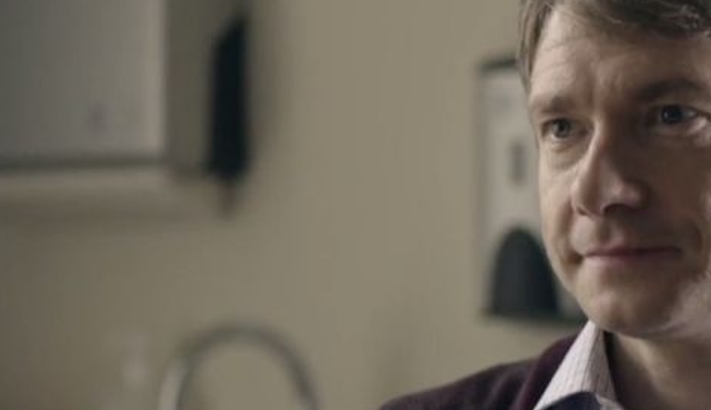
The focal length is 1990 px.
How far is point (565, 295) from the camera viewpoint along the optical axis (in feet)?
6.24

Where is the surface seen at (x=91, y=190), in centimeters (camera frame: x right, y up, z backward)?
(-30, 2, -227)

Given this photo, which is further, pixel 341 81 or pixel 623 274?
pixel 341 81

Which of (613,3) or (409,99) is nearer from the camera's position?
(613,3)

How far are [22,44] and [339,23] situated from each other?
398mm

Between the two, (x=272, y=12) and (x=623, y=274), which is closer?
(x=623, y=274)

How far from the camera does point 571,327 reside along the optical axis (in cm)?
191

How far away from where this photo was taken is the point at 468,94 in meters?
2.04

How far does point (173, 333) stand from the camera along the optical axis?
232 cm

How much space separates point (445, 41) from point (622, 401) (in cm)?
86

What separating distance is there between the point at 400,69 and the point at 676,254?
3.19 feet

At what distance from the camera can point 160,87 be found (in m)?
2.19

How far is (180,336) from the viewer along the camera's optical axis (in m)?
2.31

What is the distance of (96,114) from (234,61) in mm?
166

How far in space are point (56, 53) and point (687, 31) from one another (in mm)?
1251

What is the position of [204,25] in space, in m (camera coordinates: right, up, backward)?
(-0.17, 0.20, -2.22)

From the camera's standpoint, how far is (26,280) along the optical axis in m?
2.45

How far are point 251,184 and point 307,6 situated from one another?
21 centimetres

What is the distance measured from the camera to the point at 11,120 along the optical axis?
2312 millimetres

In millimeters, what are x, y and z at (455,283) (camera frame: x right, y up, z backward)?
(102, -81, -2051)

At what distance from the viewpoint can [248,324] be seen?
225 centimetres
